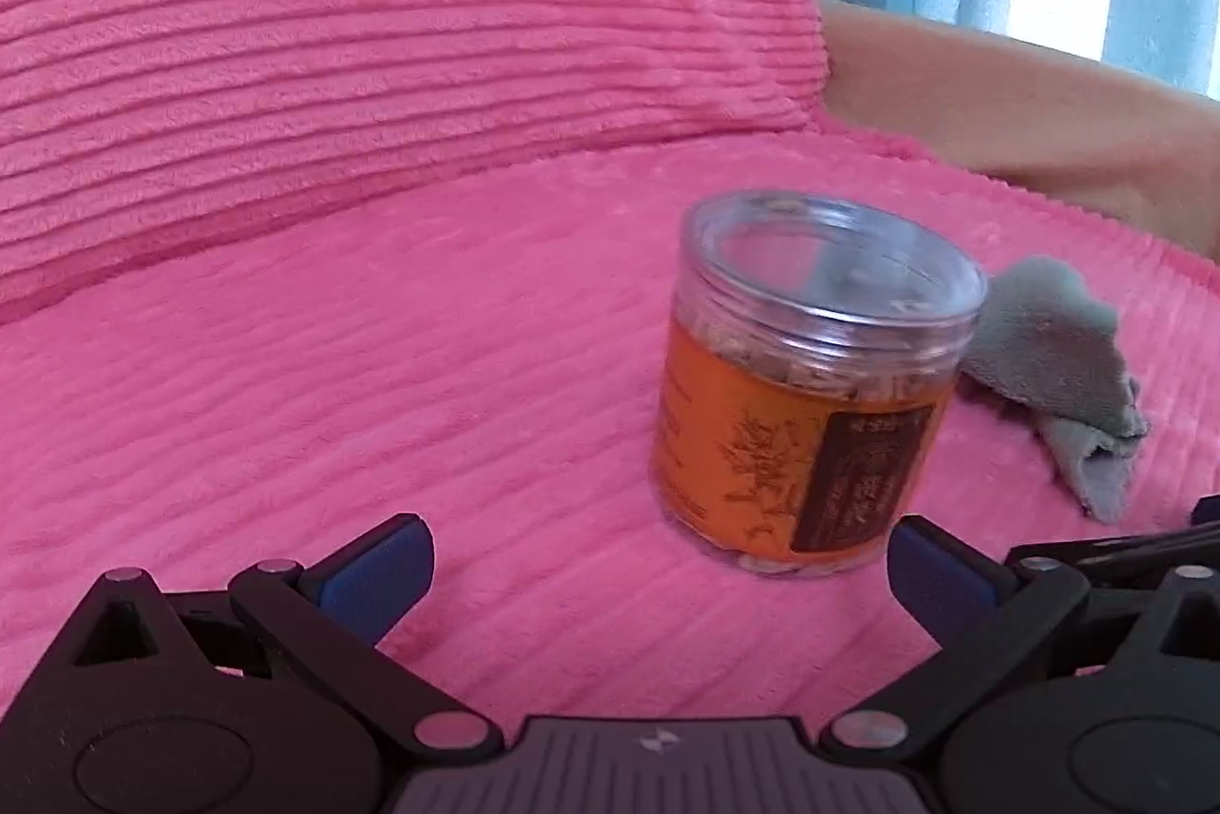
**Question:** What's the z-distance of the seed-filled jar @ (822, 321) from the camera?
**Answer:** Around 17.0 cm.

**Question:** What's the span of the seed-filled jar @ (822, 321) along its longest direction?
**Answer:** Around 11.5 cm.

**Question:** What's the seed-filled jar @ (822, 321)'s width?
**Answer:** Around 7.8 cm.

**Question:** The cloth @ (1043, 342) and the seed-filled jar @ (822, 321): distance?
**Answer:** Around 13.4 cm.

